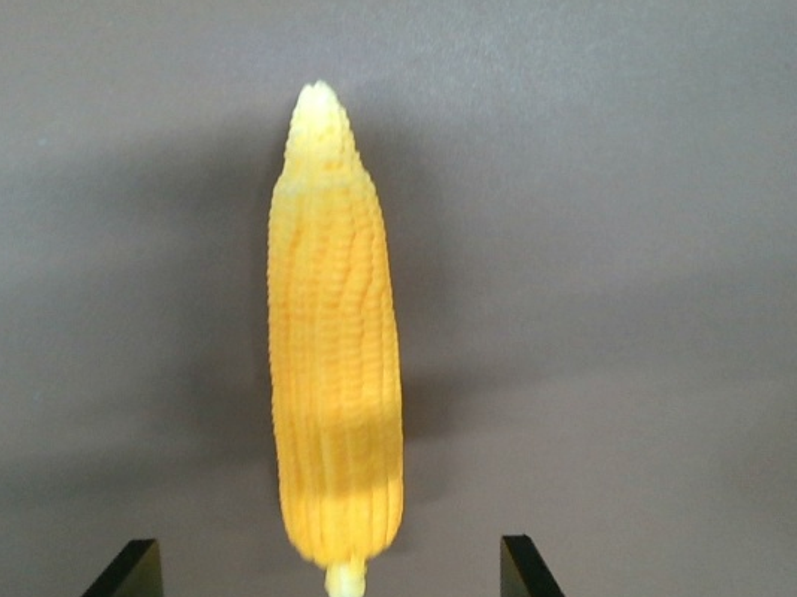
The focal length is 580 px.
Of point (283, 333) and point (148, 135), point (148, 135) is lower.
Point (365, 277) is 3.0 centimetres above the table.
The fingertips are 9.6 centimetres off the table.
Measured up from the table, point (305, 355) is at 3.6 centimetres.
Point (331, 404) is 3.7 centimetres above the table.
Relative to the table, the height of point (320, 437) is 3.9 centimetres.
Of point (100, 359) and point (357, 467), point (100, 359) is lower.
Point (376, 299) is 2.7 centimetres above the table.
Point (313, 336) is 3.6 centimetres above the table.
